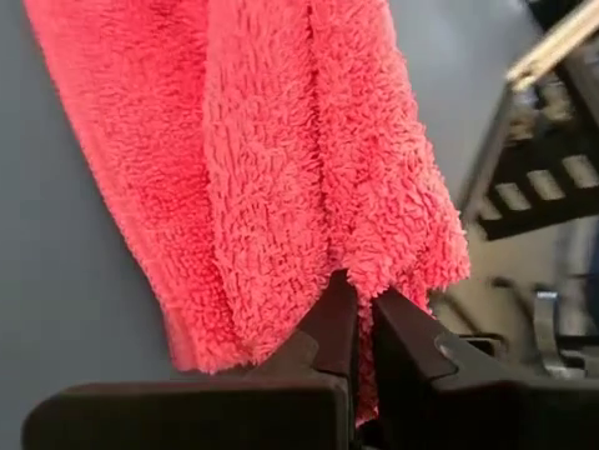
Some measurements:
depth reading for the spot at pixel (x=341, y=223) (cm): 9.8
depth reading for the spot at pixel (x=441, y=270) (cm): 9.9
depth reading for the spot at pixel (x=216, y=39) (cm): 10.4
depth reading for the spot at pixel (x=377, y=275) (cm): 9.2
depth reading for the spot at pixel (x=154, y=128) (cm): 12.3
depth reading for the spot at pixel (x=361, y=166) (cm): 9.8
